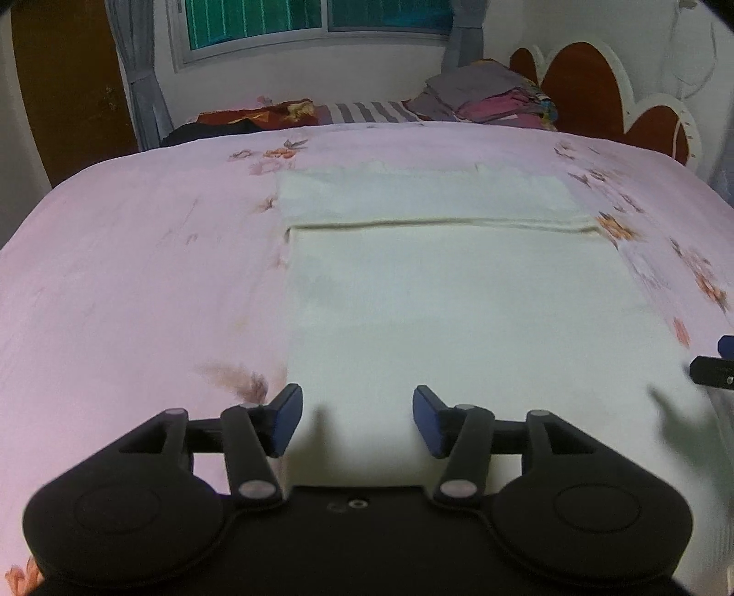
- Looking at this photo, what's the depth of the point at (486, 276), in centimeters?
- 29.6 centimeters
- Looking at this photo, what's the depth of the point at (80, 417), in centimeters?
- 19.3 centimeters
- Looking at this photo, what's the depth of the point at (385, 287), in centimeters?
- 28.6 centimeters
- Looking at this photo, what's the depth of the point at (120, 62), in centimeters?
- 122.3 centimeters
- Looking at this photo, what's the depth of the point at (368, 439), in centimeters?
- 19.7 centimeters
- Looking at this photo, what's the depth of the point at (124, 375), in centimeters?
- 22.3 centimeters
